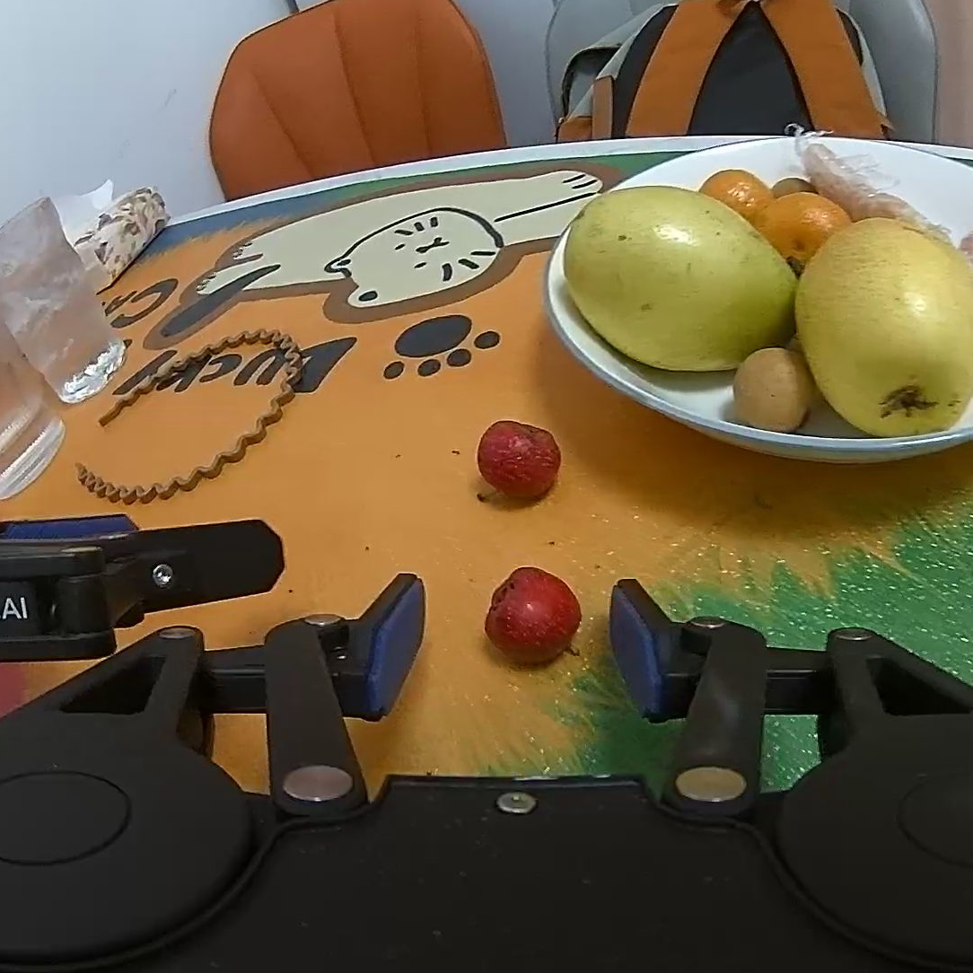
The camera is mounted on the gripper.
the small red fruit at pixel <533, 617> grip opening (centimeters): 2.3
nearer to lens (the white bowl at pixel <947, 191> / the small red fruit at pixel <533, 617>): small red fruit
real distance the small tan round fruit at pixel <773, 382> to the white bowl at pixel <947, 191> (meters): 0.153
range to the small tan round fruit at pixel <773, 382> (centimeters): 18.7
